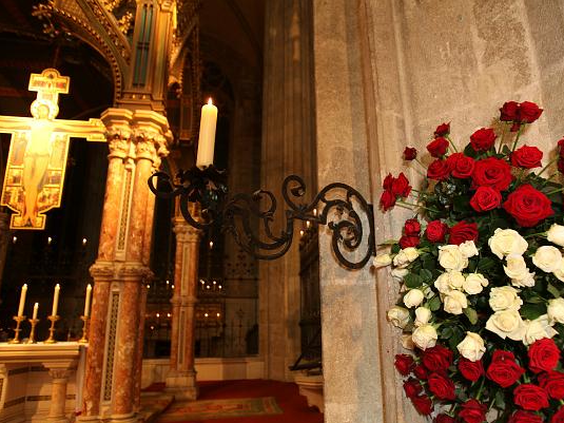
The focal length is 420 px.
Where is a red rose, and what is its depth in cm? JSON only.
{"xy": [528, 206], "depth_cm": 79.7}
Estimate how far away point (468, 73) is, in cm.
117.4
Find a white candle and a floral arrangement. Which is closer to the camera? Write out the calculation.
White candle: at (207, 135), depth ≈ 105.8 cm
Floral arrangement: at (513, 294), depth ≈ 80.1 cm
Depths: 80.1 < 105.8
Closer: floral arrangement
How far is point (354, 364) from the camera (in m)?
1.104
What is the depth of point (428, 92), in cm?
121.2
